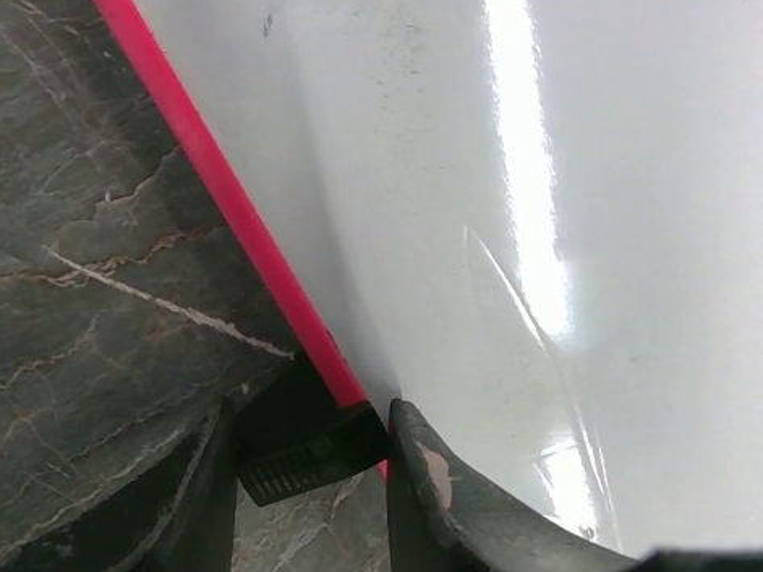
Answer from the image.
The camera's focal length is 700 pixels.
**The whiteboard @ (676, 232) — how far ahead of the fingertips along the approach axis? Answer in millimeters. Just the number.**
47

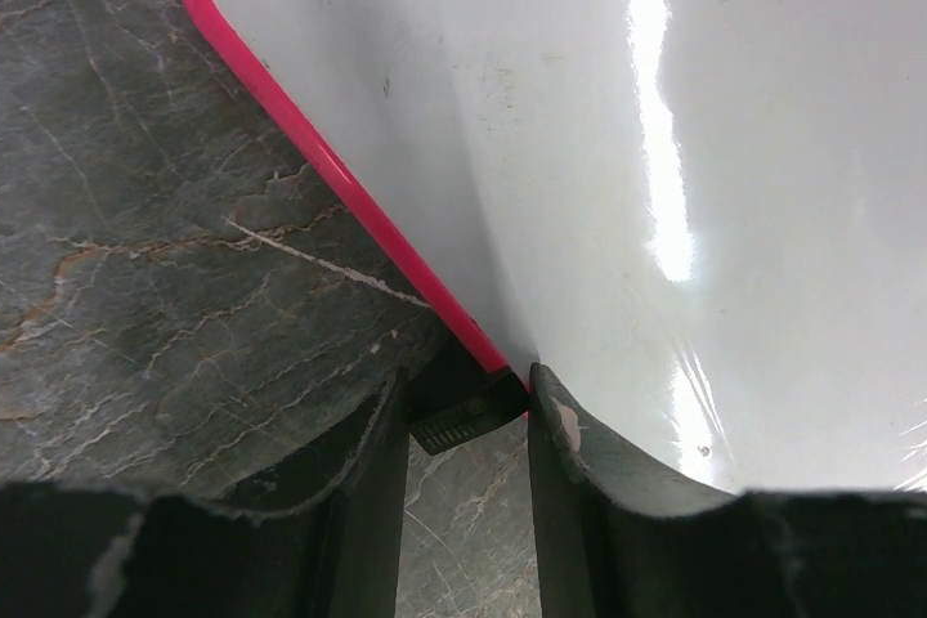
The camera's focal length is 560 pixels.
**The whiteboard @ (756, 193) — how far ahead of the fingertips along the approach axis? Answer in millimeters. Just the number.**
59

